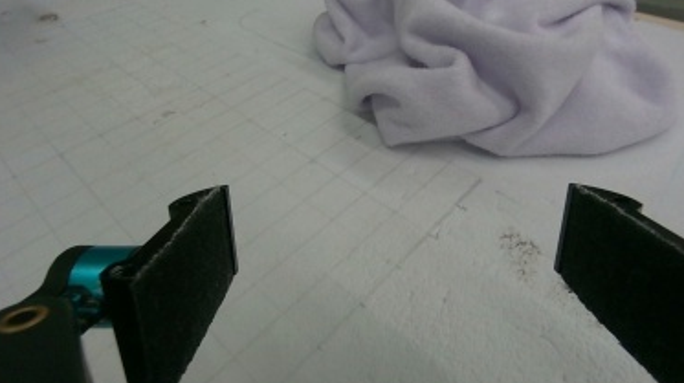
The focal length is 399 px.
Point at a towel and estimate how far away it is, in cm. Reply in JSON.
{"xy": [498, 57], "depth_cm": 19.7}
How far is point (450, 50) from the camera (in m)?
0.20
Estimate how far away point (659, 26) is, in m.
0.34
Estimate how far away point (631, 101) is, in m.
0.22
